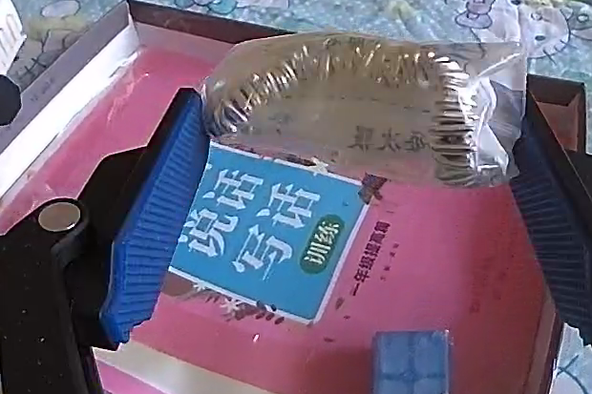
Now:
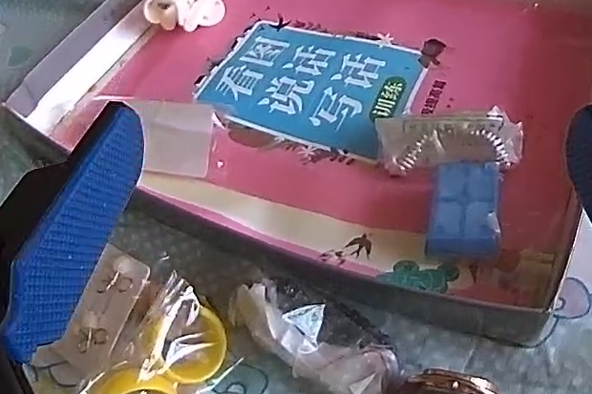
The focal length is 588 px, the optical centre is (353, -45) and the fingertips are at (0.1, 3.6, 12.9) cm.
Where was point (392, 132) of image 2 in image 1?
[327, 285]
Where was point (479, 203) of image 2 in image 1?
[428, 380]
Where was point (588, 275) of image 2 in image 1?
out of view
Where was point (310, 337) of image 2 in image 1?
out of view
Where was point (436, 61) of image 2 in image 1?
[379, 195]
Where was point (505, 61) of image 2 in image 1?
[458, 194]
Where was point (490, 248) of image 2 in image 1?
out of view
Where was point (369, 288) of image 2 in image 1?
out of view
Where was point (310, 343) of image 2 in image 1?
out of view
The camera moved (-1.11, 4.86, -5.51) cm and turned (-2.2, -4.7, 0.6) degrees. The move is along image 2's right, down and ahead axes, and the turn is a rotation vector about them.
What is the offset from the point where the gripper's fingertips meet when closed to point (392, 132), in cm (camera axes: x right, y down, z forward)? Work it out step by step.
Match in image 1: (327, 285)
Lens distortion: too large to triangulate
Estimated depth ≈ 27.7 cm
Right of the camera ≈ 1.9 cm
Down from the camera ≈ 8.6 cm
From the fingertips = (right, down, depth) - fingertips = (1.9, 8.6, 27.7) - (0.1, 3.6, 12.9) = (1.8, 5.0, 14.8) cm
If I closed now, would that point be between the fingertips? no
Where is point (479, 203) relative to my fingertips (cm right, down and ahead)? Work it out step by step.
Match in image 1: (428, 380)
Lens distortion: too large to triangulate
Estimated depth ≈ 22.9 cm
Right of the camera ≈ 5.3 cm
Down from the camera ≈ 10.5 cm
From the fingertips = (right, down, depth) - fingertips = (5.3, 10.5, 22.9) - (0.1, 3.6, 12.9) = (5.2, 6.9, 10.0) cm
If I closed now, would that point be between the fingertips? no
